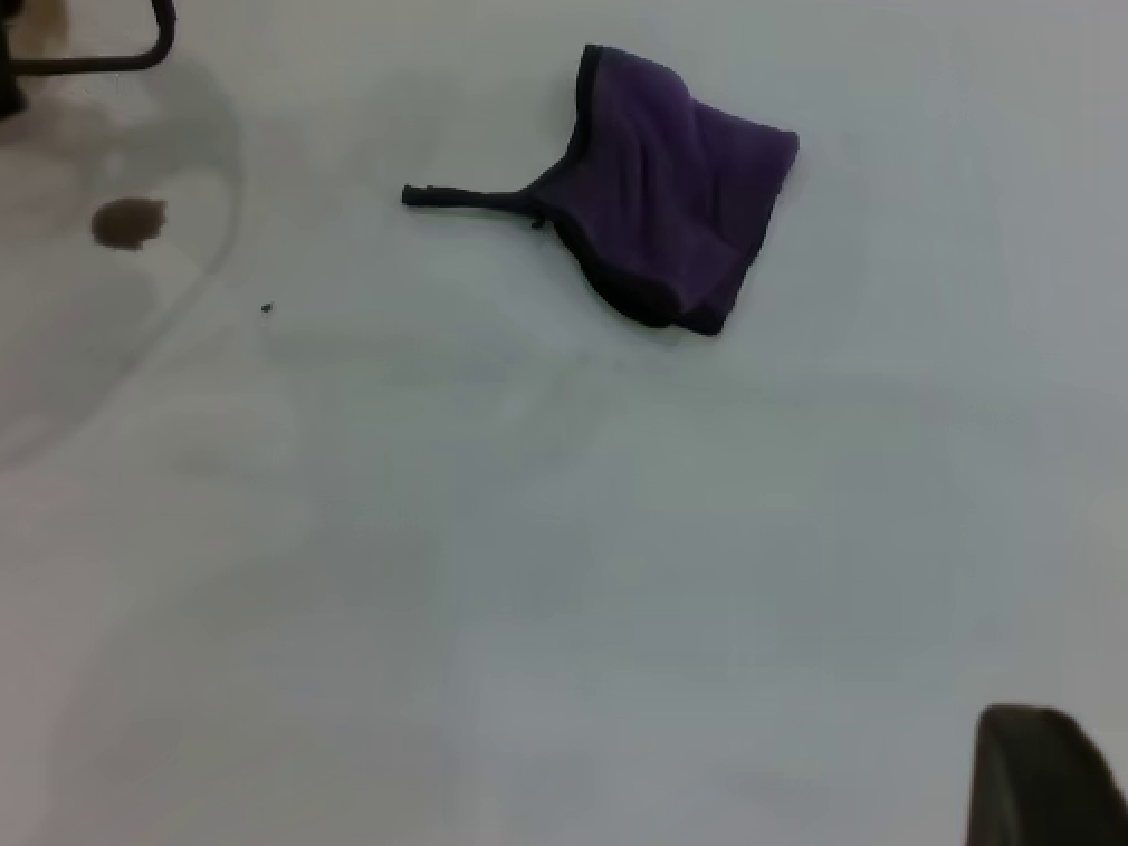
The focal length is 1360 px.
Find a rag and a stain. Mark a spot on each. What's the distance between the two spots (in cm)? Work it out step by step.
Rag: pixel (671, 193), depth ~ 61.0 cm
Stain: pixel (132, 219), depth ~ 61.7 cm
Difference across the image ~ 24.3 cm
Depth difference = 61.7 - 61.0 = 0.7 cm
Distance = sqrt(difference across the image**2 + depth difference**2) = sqrt(24.3**2 + 0.7**2) = 24.3 cm
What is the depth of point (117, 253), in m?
0.61
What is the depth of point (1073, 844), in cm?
9.8
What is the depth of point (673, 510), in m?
0.54
